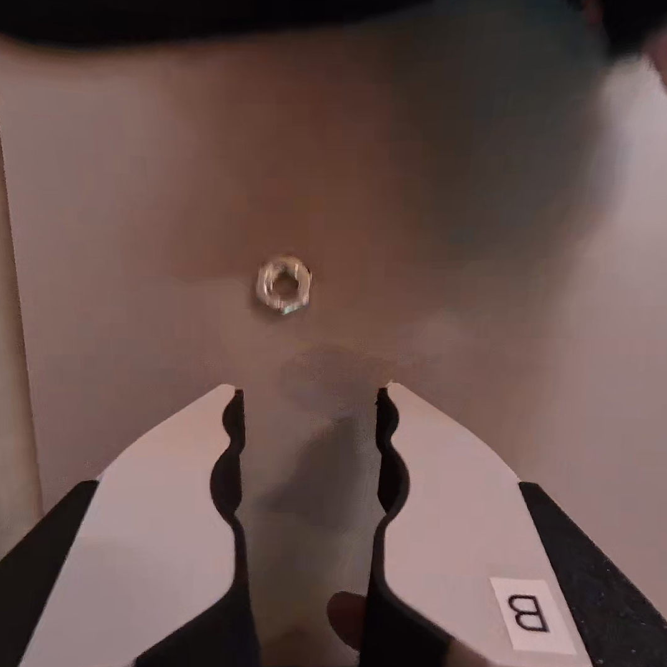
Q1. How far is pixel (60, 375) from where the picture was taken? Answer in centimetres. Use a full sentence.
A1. From the look of it, pixel (60, 375) is 16.5 centimetres from the camera.

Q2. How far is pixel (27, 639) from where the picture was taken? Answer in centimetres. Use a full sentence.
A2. From the look of it, pixel (27, 639) is 5.8 centimetres from the camera.

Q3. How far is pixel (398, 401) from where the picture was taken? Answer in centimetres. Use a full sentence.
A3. From the look of it, pixel (398, 401) is 11.7 centimetres from the camera.

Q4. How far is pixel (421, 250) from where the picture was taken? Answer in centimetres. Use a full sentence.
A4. From the look of it, pixel (421, 250) is 17.1 centimetres from the camera.

